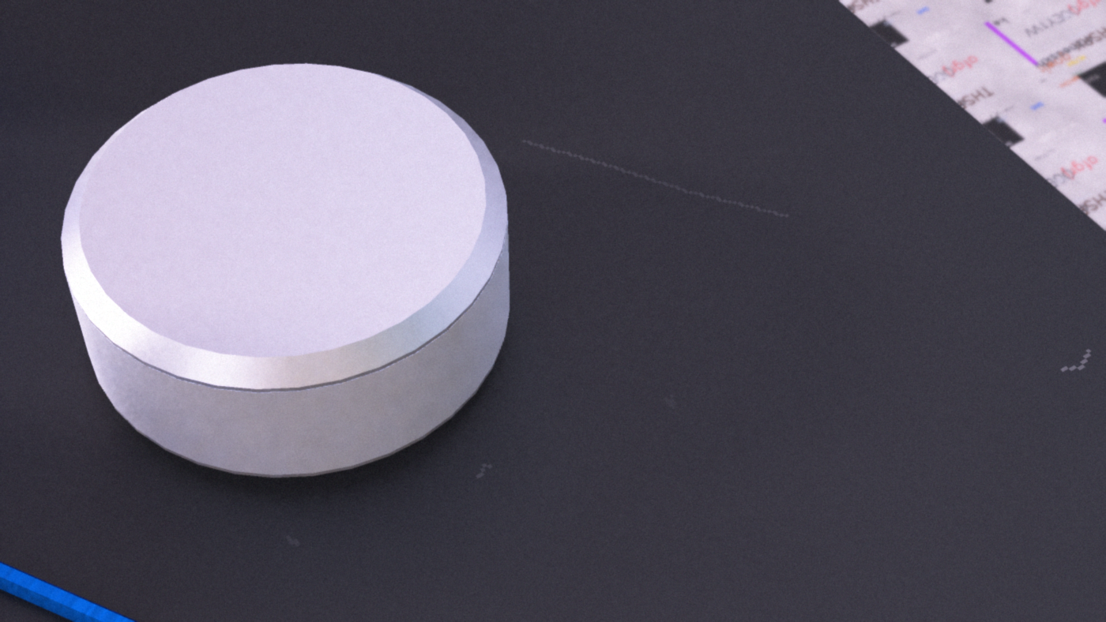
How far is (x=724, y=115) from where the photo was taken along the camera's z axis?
42.7 centimetres

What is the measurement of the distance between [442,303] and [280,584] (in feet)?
0.194

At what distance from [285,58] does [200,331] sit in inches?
4.59

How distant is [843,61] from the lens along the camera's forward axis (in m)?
0.439

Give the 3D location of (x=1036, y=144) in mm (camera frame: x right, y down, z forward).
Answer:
(452, -156, 1770)

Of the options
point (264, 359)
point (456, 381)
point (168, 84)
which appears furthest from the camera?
point (168, 84)

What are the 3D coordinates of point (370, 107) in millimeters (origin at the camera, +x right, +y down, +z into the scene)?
(-36, -40, 377)

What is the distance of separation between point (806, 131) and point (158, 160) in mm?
145

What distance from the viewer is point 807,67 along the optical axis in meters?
0.437

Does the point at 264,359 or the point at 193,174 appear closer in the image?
the point at 264,359

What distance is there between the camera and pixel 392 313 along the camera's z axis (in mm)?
343

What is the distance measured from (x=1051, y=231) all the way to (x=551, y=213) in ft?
0.349

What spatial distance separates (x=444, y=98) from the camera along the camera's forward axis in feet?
1.411

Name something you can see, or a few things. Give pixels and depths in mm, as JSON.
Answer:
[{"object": "can", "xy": [290, 268], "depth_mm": 350}]

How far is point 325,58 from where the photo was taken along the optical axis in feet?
1.439

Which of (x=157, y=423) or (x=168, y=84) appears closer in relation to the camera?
(x=157, y=423)

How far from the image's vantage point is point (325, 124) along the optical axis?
374 mm

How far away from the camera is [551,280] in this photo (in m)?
0.395
